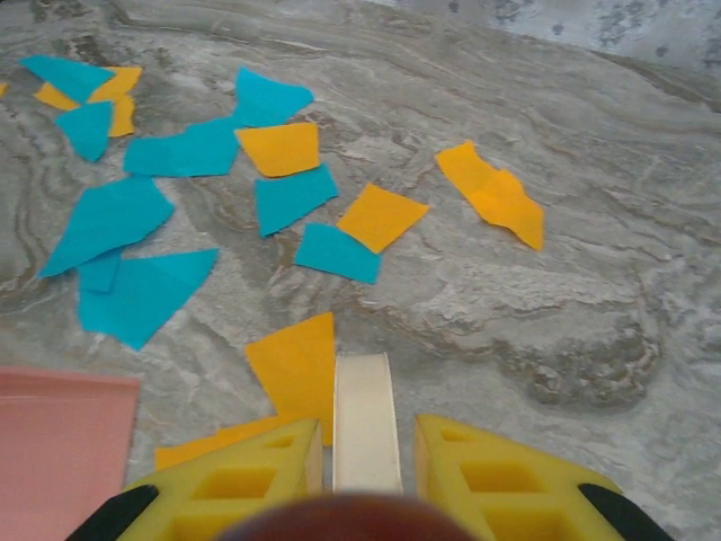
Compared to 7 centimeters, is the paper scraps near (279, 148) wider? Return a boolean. False
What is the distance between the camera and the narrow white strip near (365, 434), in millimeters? Close to 89 millimeters.
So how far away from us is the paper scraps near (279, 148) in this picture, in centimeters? Its depth is about 34.9 centimeters.
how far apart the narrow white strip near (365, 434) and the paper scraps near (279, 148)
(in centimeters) Looks like 29.9 centimeters.
